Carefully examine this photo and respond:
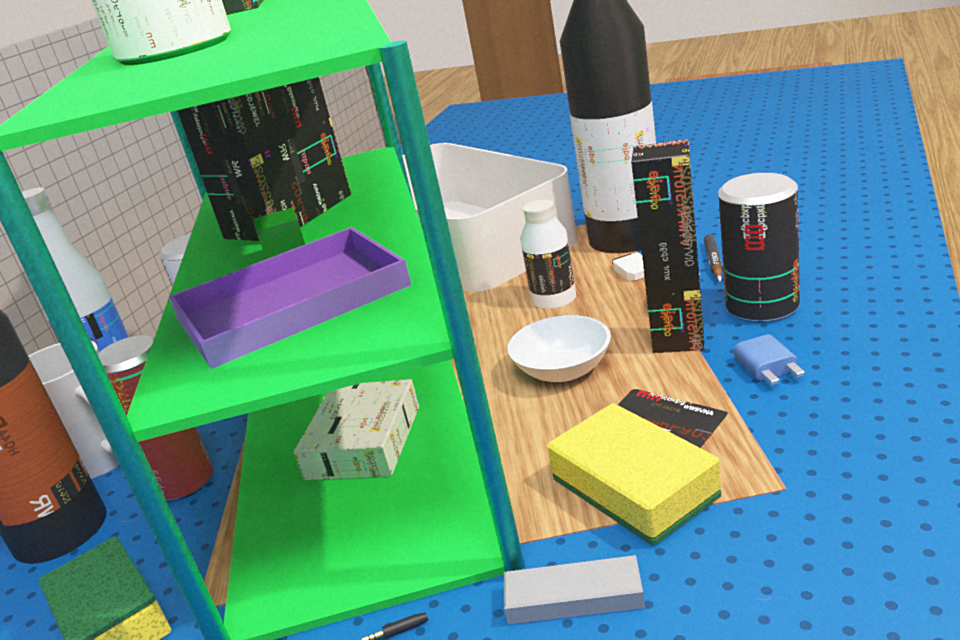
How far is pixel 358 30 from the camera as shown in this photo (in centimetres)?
46.8

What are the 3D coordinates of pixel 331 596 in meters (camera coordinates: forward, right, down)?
(0.569, -0.099, 0.184)

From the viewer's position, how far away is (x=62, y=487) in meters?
0.66

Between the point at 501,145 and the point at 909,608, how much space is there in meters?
1.05

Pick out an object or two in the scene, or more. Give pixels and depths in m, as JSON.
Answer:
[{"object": "box", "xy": [358, 431], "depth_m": 0.681}]

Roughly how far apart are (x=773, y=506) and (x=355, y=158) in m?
0.52

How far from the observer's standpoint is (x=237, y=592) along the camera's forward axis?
58.9 centimetres

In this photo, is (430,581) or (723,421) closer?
(430,581)

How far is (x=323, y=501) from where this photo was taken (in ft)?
2.16

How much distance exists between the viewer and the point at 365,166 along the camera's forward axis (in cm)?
83.4

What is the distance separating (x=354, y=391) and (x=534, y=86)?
1.87 m

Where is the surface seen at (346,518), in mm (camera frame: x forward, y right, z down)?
(636, -99, 148)

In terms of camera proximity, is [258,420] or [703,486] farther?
[258,420]

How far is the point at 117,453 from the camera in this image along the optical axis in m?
0.47

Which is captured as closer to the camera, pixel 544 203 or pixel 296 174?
pixel 296 174

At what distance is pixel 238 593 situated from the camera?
0.59 meters

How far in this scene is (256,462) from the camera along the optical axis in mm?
724

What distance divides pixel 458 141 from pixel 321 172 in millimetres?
784
